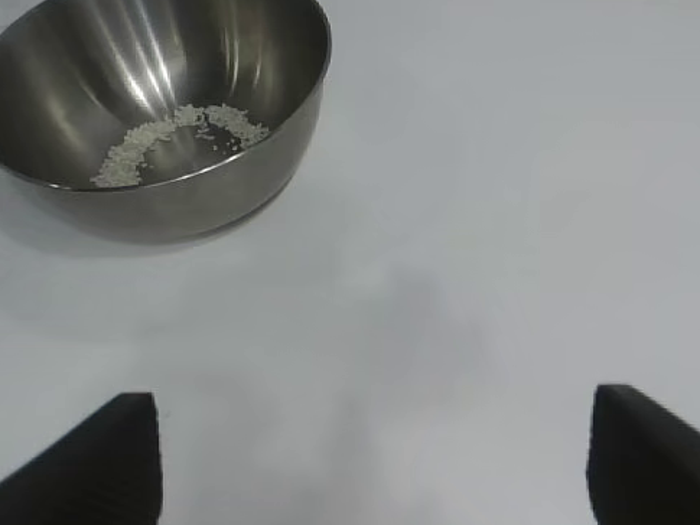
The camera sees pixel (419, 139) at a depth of 19.9 inches.
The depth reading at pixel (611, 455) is 4.4 inches.
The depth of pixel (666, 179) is 18.5 inches.
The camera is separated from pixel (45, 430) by 14.6 inches.
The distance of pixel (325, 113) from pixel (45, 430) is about 11.0 inches.
